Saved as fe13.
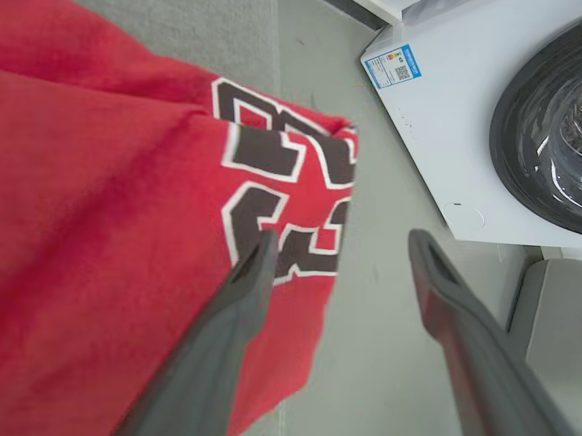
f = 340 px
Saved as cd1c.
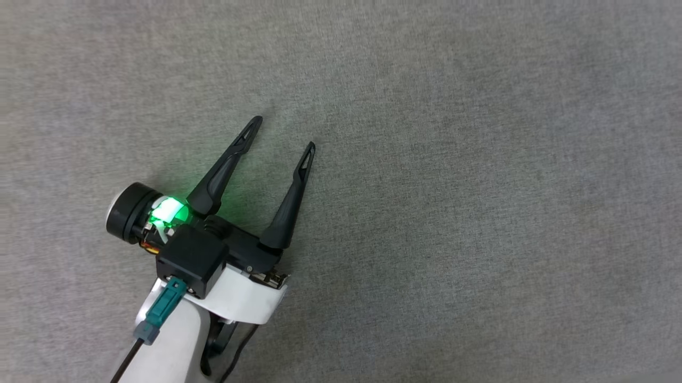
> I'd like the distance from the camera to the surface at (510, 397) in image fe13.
2.1 inches
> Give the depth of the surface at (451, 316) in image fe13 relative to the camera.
2.8 inches
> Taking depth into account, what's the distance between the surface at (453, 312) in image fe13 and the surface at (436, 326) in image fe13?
0.3 inches
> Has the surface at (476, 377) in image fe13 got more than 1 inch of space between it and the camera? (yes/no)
yes
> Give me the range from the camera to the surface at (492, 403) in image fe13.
2.1 inches
